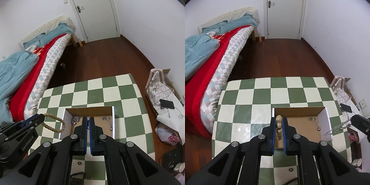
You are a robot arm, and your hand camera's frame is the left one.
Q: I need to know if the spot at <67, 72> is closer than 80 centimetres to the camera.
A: No.
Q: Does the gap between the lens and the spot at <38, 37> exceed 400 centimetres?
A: No.
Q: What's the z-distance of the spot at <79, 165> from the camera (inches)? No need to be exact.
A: ~9 inches.
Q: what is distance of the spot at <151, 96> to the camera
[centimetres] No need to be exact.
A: ~61 centimetres.
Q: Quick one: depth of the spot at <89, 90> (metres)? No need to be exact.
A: ~0.44 metres.
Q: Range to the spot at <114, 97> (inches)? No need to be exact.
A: ~15 inches.
